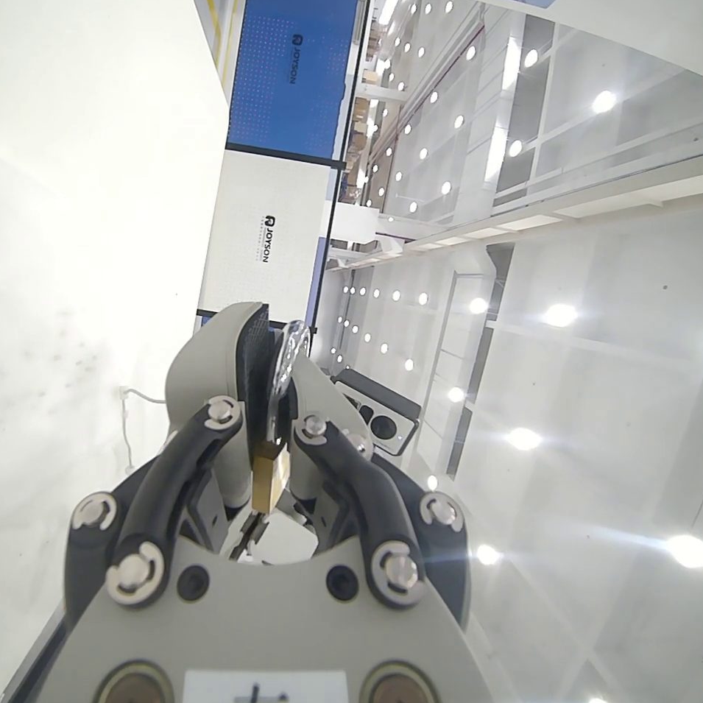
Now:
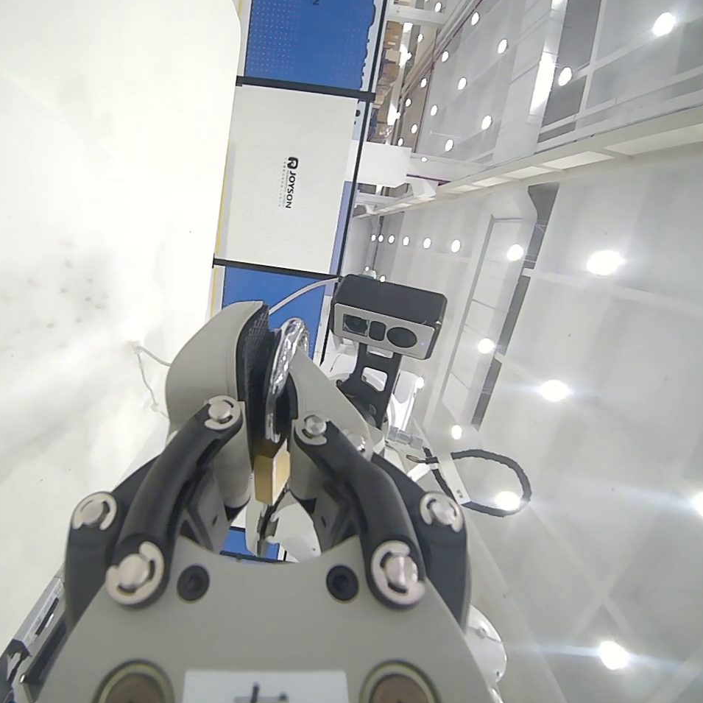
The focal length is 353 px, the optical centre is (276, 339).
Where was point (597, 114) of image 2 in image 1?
[546, 181]
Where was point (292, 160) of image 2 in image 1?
[269, 218]
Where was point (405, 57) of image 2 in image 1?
[372, 128]
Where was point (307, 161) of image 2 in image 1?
[283, 219]
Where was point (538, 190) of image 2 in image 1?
[496, 249]
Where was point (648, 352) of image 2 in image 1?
[609, 400]
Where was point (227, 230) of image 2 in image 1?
[207, 282]
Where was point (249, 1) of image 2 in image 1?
[232, 77]
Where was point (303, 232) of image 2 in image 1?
[280, 284]
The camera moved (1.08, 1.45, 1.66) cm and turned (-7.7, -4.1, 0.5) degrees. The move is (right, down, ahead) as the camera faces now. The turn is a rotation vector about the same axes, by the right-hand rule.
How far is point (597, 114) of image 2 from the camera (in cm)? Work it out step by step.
Match in image 1: (546, 181)
Lens distortion: too large to triangulate
Depth by eye ≈ 534.2 cm
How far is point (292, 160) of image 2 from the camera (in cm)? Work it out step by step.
Match in image 1: (269, 218)
Lens distortion: small
With the camera's turn undone = (269, 218) rotated by (7.7, 4.1, -0.5) degrees = (293, 162)
Shift in y = 162 − 160 = 2 px, too small to triangulate
Depth by eye ≈ 281.1 cm
